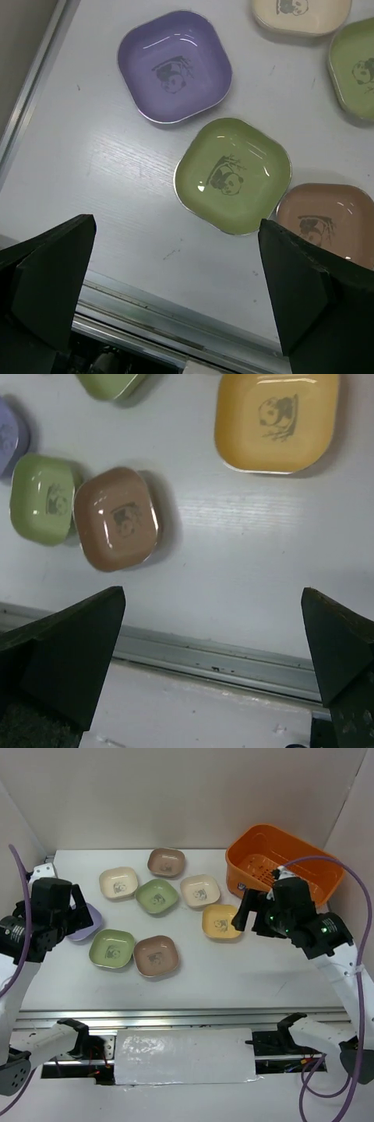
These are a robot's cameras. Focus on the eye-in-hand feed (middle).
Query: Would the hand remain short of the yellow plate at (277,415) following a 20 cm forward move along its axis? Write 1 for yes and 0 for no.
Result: 1
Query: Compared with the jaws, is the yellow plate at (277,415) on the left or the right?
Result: The answer is right.
